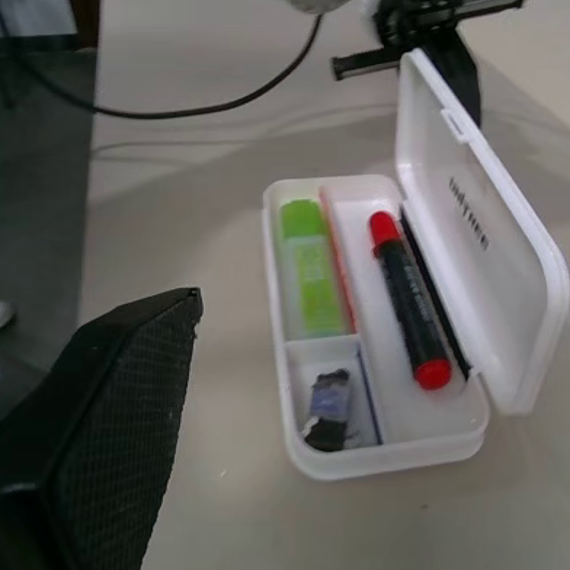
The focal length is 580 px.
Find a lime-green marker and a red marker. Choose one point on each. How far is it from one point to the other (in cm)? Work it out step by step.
Lime-green marker: pixel (313, 307), depth ≈ 28.9 cm
Red marker: pixel (410, 303), depth ≈ 28.7 cm
Difference in the image plane ≈ 4.9 cm
Depth difference = 28.9 - 28.7 = 0.2 cm
Total distance = √(difference in the image plane² + depth difference²) = √(4.9² + 0.2²) = 4.9 cm
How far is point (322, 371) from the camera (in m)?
0.279
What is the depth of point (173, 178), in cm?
39.1
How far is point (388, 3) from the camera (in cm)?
33.8
